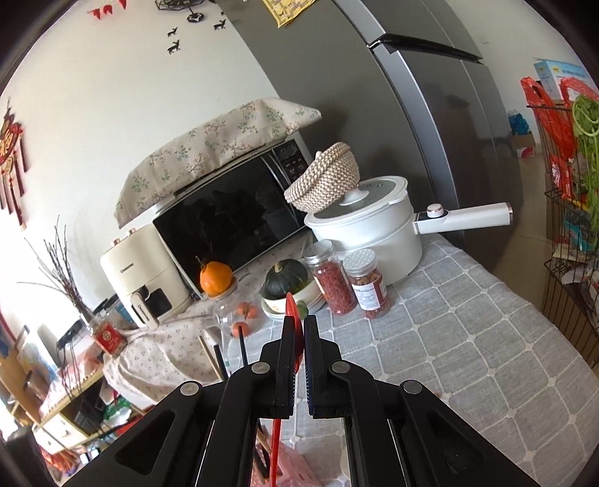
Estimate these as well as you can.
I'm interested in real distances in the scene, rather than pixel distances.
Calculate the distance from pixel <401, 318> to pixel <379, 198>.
The real-world distance between pixel <401, 318> and pixel <379, 198> is approximately 22.1 cm.
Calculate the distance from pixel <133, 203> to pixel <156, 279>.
The real-world distance between pixel <133, 203> and pixel <156, 279> is approximately 24.7 cm.
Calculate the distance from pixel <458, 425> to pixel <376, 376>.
The real-world distance between pixel <458, 425> and pixel <376, 376> is approximately 29.2 cm.
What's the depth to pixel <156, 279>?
The distance from the camera to pixel <156, 279> is 58.0 cm.
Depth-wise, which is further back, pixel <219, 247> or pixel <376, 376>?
Comparing pixel <219, 247> with pixel <376, 376>, the object at greater depth is pixel <219, 247>.
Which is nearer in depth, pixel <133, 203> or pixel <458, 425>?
Out of pixel <133, 203> and pixel <458, 425>, closest to the camera is pixel <458, 425>.
